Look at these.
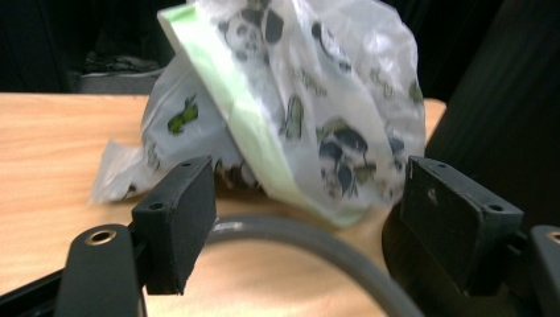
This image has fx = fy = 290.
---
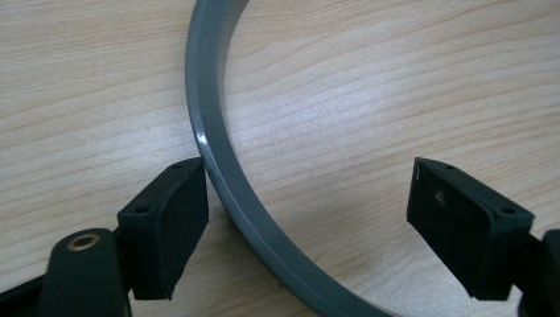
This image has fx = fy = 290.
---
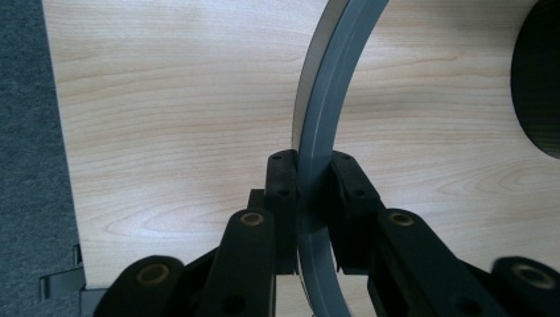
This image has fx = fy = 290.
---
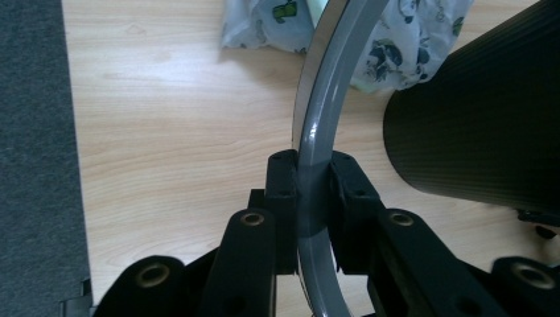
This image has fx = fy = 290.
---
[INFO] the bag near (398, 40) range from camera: 0.30 m
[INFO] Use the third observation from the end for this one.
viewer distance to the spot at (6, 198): 0.12 m
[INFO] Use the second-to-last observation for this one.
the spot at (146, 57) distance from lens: 0.22 m
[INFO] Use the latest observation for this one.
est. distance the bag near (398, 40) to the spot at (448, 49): 0.07 m
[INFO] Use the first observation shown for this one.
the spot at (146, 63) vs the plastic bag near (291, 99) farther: the spot at (146, 63)
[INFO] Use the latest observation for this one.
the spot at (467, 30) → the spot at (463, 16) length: 0.23 m
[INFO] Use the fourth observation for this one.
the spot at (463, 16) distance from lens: 0.30 m
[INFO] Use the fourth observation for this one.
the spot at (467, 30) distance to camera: 0.48 m
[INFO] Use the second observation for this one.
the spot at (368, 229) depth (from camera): 0.12 m
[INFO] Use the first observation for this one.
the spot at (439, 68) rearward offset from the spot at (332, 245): 1.11 m
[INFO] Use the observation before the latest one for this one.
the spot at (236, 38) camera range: 0.23 m
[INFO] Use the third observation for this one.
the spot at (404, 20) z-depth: 0.26 m
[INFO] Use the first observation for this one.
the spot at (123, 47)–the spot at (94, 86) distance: 0.42 m
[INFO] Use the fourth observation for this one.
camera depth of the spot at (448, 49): 0.32 m
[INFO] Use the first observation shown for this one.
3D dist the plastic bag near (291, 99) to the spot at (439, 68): 1.46 m
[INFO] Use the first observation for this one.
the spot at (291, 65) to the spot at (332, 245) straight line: 0.17 m
